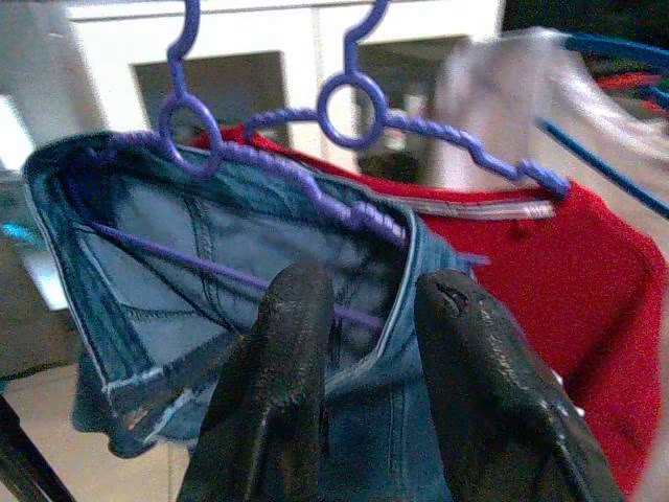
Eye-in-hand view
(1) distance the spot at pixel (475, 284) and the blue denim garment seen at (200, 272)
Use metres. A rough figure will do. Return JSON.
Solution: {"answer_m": 0.20}
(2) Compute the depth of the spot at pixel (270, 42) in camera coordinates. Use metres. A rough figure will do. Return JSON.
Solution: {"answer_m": 0.70}
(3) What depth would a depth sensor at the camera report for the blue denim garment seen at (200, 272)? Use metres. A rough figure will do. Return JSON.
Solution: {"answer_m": 0.25}
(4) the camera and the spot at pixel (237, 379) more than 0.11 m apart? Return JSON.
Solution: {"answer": false}
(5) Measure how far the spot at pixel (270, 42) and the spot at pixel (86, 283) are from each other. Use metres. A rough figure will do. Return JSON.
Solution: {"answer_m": 0.59}
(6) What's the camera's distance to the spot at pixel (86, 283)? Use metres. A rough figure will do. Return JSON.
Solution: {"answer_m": 0.24}
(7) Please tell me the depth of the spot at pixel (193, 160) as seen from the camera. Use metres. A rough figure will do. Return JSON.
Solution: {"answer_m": 0.24}
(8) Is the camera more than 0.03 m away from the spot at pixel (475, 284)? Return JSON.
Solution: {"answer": true}
